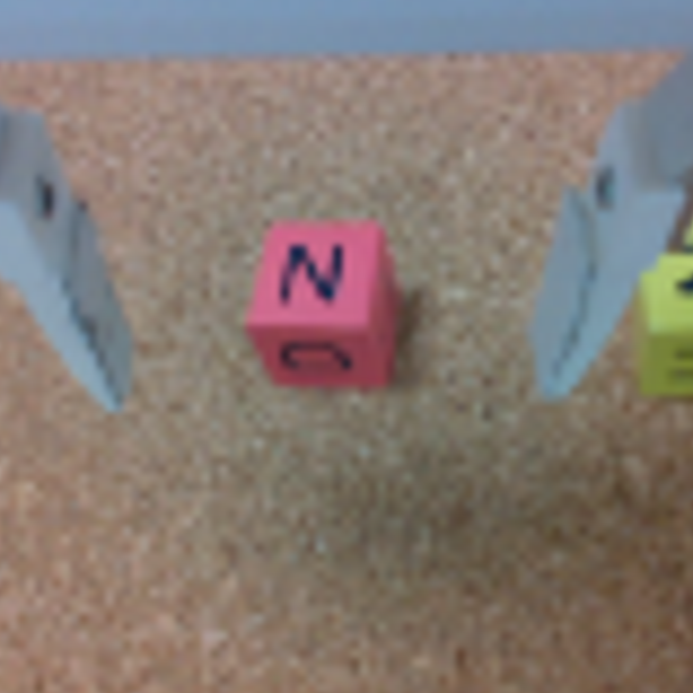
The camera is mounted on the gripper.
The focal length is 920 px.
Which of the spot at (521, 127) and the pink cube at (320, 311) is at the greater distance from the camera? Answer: The spot at (521, 127)
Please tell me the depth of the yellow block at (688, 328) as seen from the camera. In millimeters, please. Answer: Approximately 223 mm
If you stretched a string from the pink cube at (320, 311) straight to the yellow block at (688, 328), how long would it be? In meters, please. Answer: Approximately 0.093 m
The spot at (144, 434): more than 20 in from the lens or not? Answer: Nope
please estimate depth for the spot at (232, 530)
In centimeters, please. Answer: Approximately 25.5 cm
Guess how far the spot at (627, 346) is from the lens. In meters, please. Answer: Approximately 0.260 m
